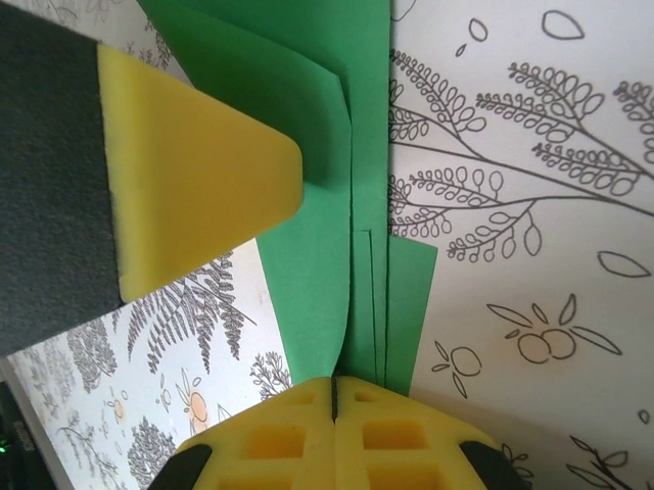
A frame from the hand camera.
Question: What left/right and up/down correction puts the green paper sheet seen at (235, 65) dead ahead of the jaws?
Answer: Left 2.5 centimetres, then up 7.0 centimetres.

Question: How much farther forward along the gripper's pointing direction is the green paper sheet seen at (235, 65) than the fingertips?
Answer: 4.1 centimetres.

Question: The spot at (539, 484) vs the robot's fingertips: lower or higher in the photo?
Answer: Lower.

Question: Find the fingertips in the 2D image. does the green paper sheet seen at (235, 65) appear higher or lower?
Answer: Higher.

